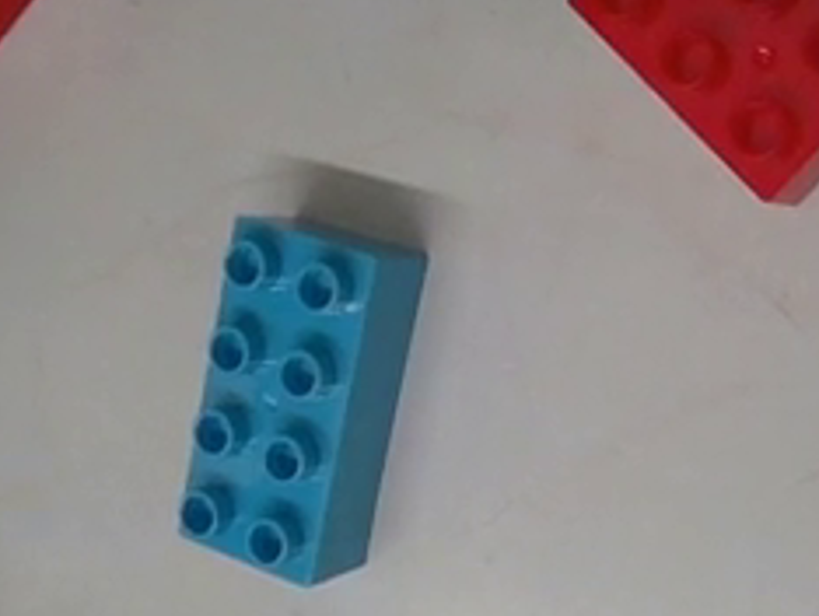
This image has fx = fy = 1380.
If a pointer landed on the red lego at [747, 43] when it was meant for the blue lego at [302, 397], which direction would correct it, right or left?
Left
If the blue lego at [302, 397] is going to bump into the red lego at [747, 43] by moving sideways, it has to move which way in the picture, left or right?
Right
